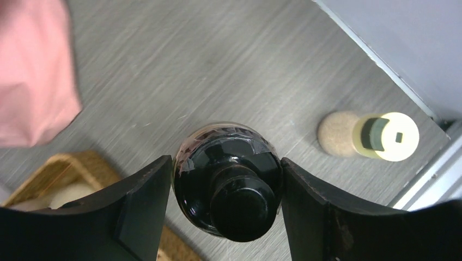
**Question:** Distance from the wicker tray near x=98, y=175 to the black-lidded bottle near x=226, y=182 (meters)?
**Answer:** 0.231 m

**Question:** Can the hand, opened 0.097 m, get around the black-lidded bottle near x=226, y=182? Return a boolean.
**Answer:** true

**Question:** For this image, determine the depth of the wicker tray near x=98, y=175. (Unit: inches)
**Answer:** 10.7 in

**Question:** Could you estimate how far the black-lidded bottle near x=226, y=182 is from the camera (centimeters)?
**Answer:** 9.8 cm

